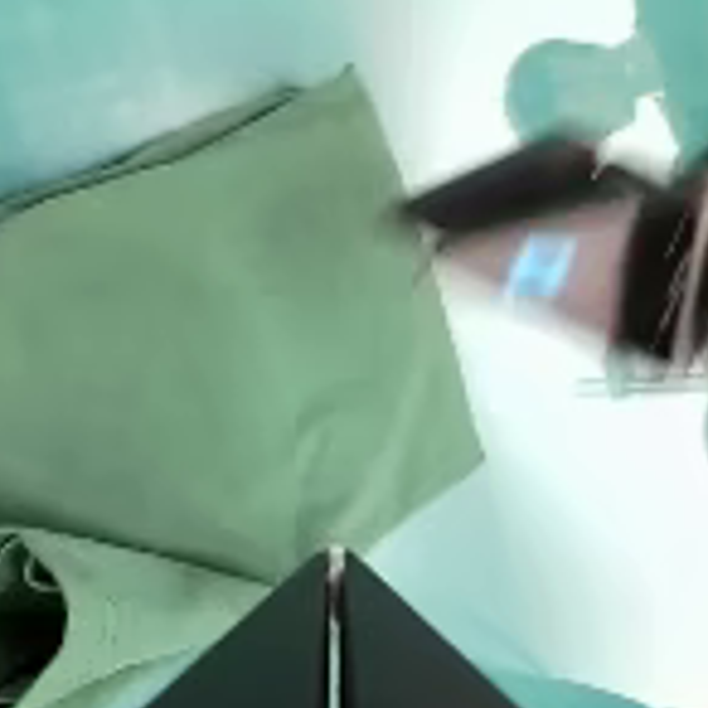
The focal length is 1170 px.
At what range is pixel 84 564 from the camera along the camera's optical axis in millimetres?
407

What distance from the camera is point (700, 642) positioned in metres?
0.734

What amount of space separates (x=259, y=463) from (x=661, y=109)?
40.1 cm

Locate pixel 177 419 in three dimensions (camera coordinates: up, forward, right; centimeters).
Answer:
(-2.6, 46.9, -7.1)

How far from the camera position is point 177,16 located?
492mm

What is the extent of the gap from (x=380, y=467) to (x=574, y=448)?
157 millimetres

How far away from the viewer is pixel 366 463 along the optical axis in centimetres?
54.2

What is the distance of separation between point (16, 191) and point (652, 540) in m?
0.443

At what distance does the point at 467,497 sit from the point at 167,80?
0.254m

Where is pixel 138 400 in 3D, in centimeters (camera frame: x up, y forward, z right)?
(-1.8, 45.7, -8.5)

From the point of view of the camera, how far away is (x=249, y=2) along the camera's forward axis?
52.0 centimetres

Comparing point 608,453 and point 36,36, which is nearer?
point 36,36

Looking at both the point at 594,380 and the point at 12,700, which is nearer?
the point at 12,700

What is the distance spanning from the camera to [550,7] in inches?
26.60

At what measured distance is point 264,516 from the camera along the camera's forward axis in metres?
0.498

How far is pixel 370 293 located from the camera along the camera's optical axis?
54.9cm

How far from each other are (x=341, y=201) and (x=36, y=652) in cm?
25.1

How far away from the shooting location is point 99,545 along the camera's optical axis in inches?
16.75

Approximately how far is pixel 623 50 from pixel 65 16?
1.280 ft

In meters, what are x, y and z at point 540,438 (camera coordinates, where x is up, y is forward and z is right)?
(-0.046, 0.637, 0.102)
